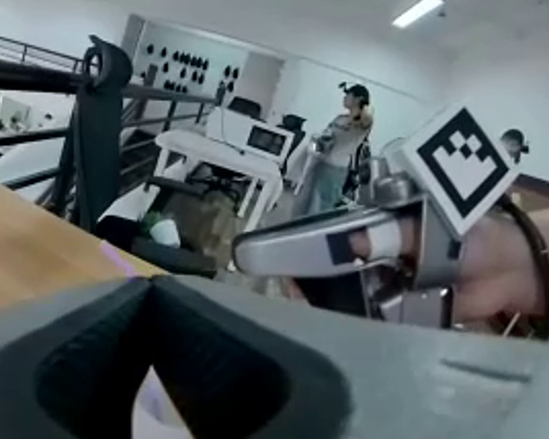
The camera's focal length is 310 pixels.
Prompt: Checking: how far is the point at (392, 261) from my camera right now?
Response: About 0.22 meters from the camera.

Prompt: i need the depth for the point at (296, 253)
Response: The depth is 0.22 meters.

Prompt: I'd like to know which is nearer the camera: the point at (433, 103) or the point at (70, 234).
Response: The point at (70, 234).

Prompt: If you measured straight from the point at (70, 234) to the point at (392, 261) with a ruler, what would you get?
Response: I'd say 0.56 meters.

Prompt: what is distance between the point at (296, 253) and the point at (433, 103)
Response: It comes to 6.29 meters.

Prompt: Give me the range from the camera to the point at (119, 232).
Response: Close to 1.24 meters.

